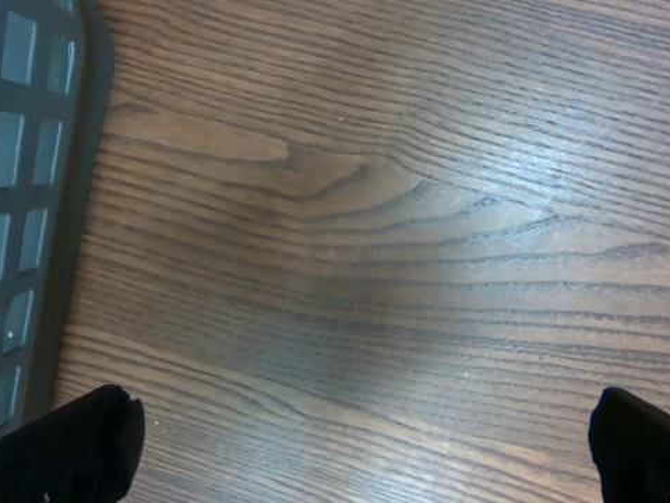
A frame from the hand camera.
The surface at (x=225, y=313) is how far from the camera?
24.1cm
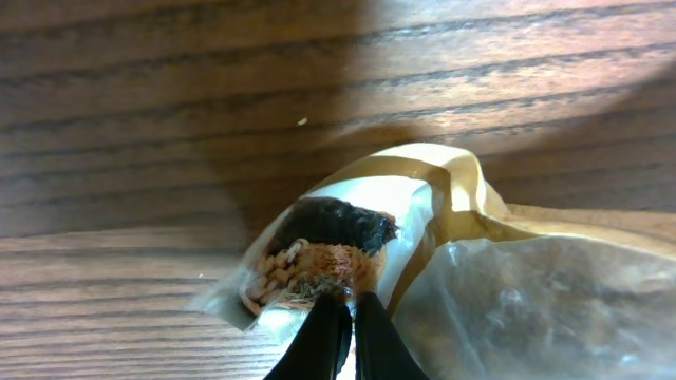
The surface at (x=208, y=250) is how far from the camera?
8.1cm
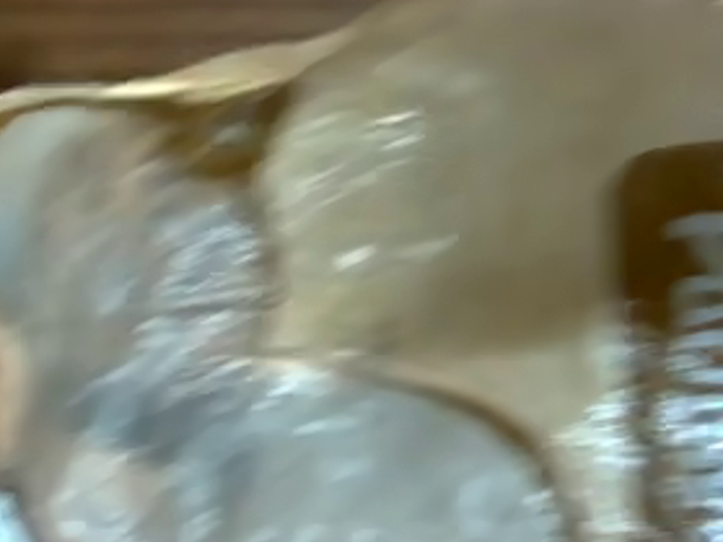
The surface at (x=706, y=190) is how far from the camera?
13.1cm
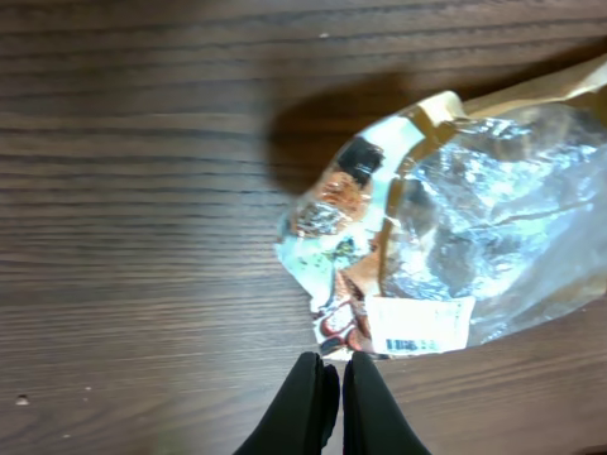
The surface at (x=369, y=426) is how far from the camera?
6.1cm
